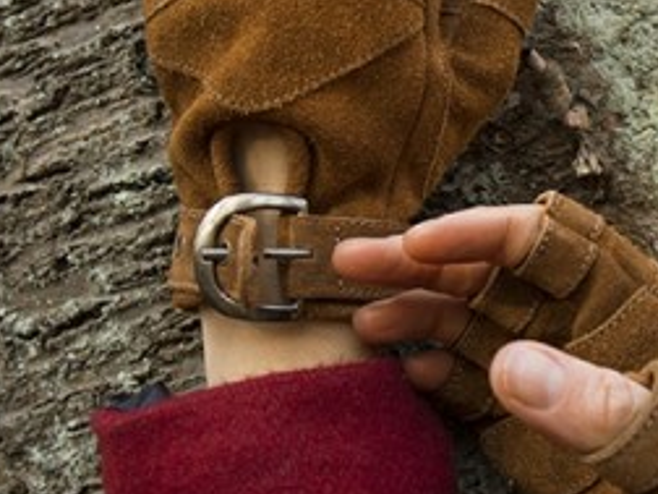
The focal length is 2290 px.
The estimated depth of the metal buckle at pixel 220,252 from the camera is 661 millimetres.
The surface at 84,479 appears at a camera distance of 701 millimetres.
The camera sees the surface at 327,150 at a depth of 661 millimetres.
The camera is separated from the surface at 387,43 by 658 millimetres.
